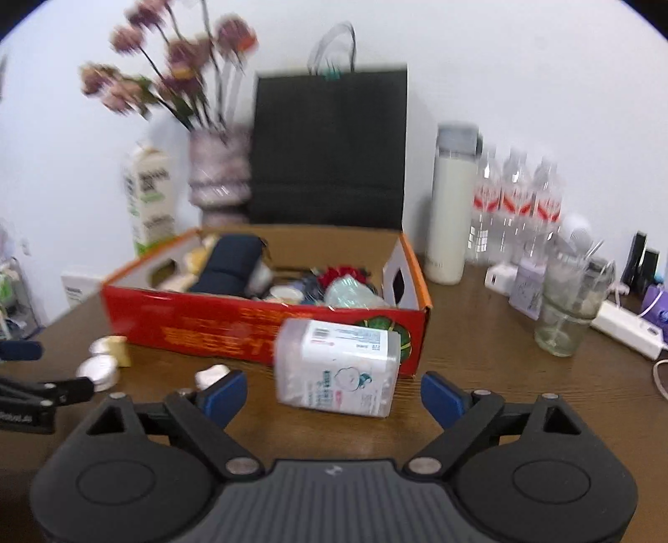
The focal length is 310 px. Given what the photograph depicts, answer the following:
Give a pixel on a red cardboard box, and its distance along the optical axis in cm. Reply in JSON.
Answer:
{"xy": [234, 330], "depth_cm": 25.2}

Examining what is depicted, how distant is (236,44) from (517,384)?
558 millimetres

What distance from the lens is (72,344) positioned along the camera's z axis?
0.275m

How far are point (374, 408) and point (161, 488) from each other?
17.6cm

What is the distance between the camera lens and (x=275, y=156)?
1.478 feet

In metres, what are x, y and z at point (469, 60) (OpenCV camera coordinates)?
(0.238, -0.429, 0.388)

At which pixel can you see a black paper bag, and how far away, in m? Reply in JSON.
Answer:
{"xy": [330, 146], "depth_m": 0.429}

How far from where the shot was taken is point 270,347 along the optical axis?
0.840 feet

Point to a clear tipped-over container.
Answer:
[339,372]

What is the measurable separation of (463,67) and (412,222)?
1.055 feet

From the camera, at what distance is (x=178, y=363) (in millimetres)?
267

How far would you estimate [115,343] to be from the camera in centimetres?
24.0

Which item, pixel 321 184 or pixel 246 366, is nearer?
pixel 246 366

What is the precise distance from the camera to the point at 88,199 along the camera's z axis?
2.271 feet

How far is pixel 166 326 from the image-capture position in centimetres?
26.2

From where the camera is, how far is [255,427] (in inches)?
8.22

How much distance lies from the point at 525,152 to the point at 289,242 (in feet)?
1.474

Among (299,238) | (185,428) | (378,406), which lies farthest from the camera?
(299,238)

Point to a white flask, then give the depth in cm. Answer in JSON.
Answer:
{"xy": [453, 205], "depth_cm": 39.1}

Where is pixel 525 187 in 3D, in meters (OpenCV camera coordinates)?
(0.334, -0.200, 0.447)

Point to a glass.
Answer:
[568, 309]

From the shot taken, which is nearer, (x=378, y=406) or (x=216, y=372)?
(x=378, y=406)
